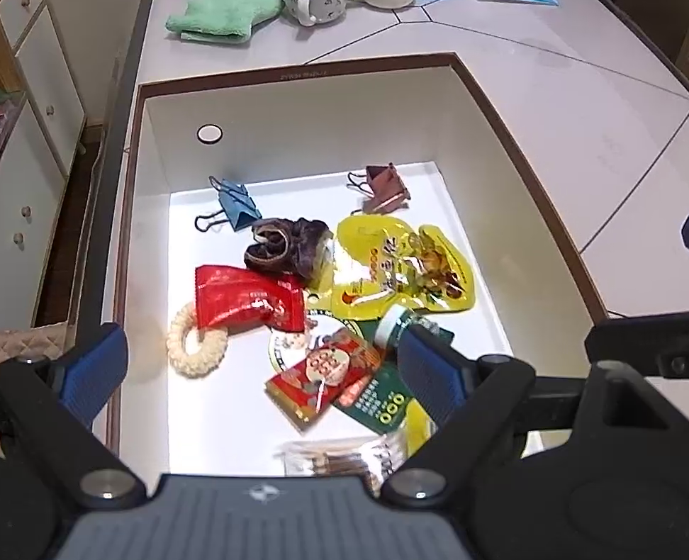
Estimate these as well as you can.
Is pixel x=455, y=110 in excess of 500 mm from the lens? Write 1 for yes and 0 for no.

0

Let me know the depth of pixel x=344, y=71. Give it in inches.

Pixel x=344, y=71 sits about 14.7 in away.

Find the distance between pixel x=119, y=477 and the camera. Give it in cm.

Maybe 6.2 cm.

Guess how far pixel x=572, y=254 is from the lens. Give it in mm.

Roughly 277 mm.

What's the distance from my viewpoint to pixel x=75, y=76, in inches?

I'd say 52.0 in.

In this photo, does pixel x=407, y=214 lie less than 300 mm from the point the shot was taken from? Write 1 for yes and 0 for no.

0

